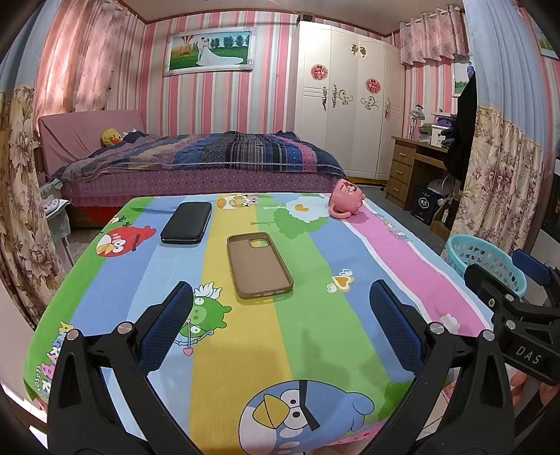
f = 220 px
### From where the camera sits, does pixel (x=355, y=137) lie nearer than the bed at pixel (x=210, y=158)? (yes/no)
no

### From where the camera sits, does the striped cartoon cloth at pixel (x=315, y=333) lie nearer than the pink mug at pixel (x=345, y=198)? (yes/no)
yes

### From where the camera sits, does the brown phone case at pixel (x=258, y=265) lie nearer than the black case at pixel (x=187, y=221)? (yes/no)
yes

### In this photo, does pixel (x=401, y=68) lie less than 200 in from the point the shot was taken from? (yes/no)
yes

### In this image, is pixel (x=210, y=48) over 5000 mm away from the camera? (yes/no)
no

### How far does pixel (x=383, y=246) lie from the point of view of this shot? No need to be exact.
39 cm

